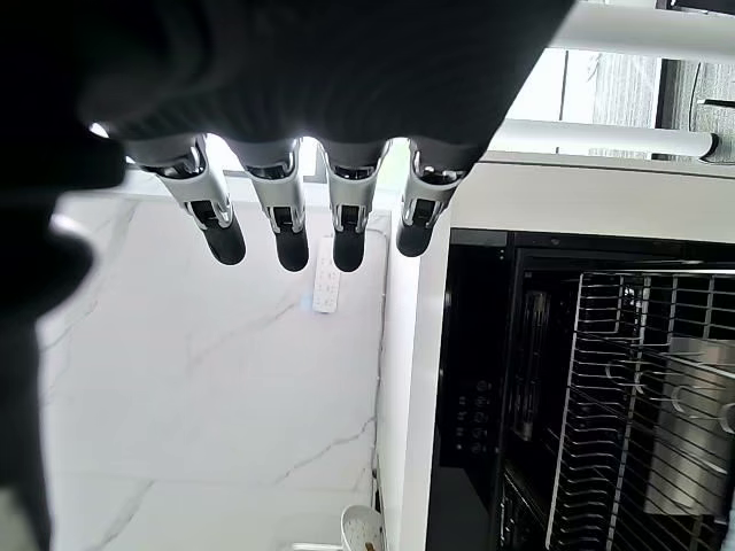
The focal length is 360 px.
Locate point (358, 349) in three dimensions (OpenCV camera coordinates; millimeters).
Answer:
(17, 109, 713)

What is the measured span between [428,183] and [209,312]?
672 millimetres

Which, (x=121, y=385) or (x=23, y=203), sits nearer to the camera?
(x=23, y=203)

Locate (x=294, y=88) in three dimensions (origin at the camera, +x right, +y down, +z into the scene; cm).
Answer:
(-0.8, -3.0, 5.4)

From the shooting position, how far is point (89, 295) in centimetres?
69.7

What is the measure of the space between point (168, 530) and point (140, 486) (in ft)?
0.337

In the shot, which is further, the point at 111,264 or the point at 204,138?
the point at 111,264

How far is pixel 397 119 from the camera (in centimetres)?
6.2

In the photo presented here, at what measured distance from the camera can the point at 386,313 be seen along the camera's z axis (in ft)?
2.073

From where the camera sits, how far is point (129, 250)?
2.298 ft

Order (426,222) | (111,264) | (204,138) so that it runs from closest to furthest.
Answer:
(204,138) → (426,222) → (111,264)

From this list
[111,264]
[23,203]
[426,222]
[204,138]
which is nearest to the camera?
[23,203]

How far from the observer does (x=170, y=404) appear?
2.314ft

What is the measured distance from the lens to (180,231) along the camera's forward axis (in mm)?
705

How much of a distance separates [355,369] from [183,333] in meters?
0.341

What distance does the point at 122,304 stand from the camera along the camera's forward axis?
2.295 ft

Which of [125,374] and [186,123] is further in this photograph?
[125,374]

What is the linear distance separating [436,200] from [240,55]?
83 mm

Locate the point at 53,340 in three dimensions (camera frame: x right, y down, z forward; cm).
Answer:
(-56.7, 8.8, 69.6)

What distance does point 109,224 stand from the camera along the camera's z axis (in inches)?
27.54

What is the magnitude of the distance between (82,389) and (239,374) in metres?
0.299

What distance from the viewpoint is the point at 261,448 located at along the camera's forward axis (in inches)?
27.99

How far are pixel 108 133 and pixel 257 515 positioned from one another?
0.804m
